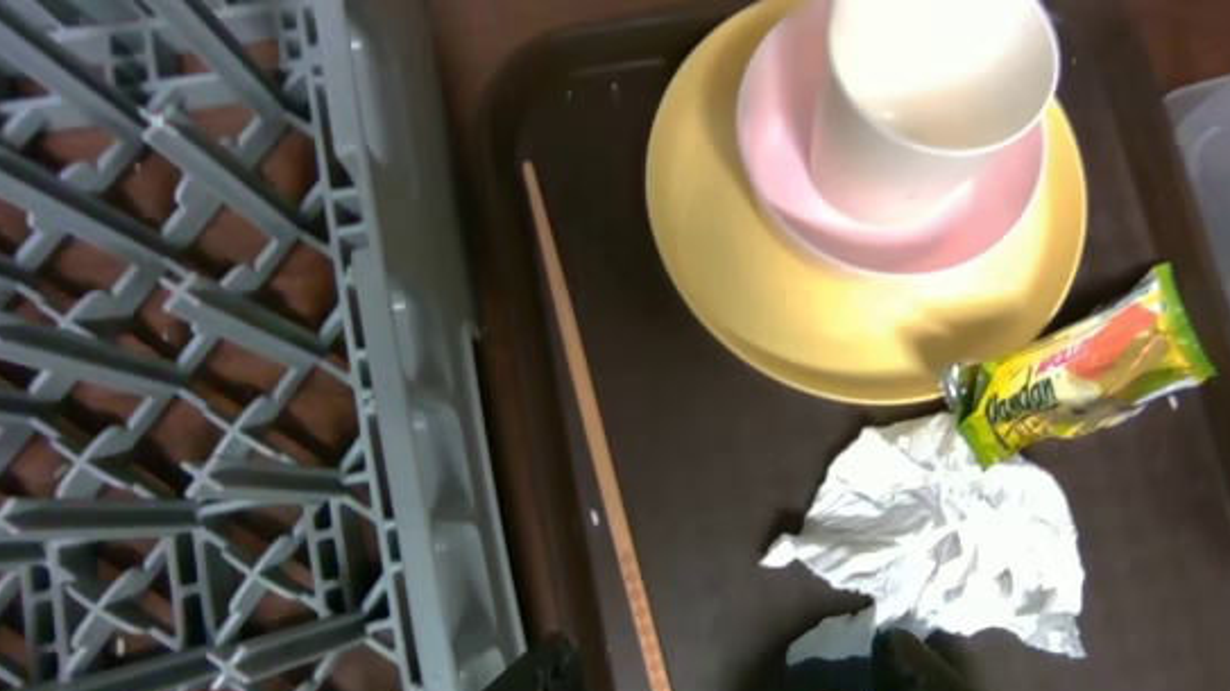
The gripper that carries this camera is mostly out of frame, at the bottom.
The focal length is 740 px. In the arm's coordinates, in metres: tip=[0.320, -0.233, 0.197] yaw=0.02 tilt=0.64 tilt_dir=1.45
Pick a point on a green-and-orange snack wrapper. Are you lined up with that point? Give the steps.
Green-and-orange snack wrapper: at (1079, 384)
Going straight down, the gripper lands at: (663, 583)
Error right in the image ≈ 0.171 m
Error up in the image ≈ 0.082 m
Image right, in the arm's axes = (cos(yaw), sin(yaw)) = (cos(0.02), sin(0.02)) = (1.000, 0.020)
Image up, in the arm's axes = (-sin(yaw), cos(yaw)) = (-0.020, 1.000)
Move = error right * image right + error up * image up = 0.171 * (1.000, 0.020) + 0.082 * (-0.020, 1.000) = (0.169, 0.085) m
Goal = tip + move = (0.320, -0.233) + (0.169, 0.085) = (0.489, -0.148) m
Length of the move = sqrt(0.169^2 + 0.085^2) = 0.189 m
Lined up (within 0.02 m)? 0.189 >= 0.02, so no
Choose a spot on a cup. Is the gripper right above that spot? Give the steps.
Cup: at (936, 91)
Going straight down, the gripper lands at: (663, 583)
Error right in the image ≈ 0.082 m
Error up in the image ≈ 0.159 m
Image right, in the arm's axes = (cos(yaw), sin(yaw)) = (cos(0.02), sin(0.02)) = (1.000, 0.020)
Image up, in the arm's axes = (-sin(yaw), cos(yaw)) = (-0.020, 1.000)
Move = error right * image right + error up * image up = 0.082 * (1.000, 0.020) + 0.159 * (-0.020, 1.000) = (0.079, 0.161) m
Goal = tip + move = (0.320, -0.233) + (0.079, 0.161) = (0.399, -0.072) m
Length of the move = sqrt(0.079^2 + 0.161^2) = 0.179 m
Lined up (within 0.02 m)? 0.179 >= 0.02, so no
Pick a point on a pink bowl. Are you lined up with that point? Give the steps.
Pink bowl: at (947, 239)
Going straight down, the gripper lands at: (663, 583)
Error right in the image ≈ 0.106 m
Error up in the image ≈ 0.132 m
Image right, in the arm's axes = (cos(yaw), sin(yaw)) = (cos(0.02), sin(0.02)) = (1.000, 0.020)
Image up, in the arm's axes = (-sin(yaw), cos(yaw)) = (-0.020, 1.000)
Move = error right * image right + error up * image up = 0.106 * (1.000, 0.020) + 0.132 * (-0.020, 1.000) = (0.103, 0.134) m
Goal = tip + move = (0.320, -0.233) + (0.103, 0.134) = (0.423, -0.099) m
Length of the move = sqrt(0.103^2 + 0.134^2) = 0.169 m
Lined up (within 0.02 m)? 0.169 >= 0.02, so no
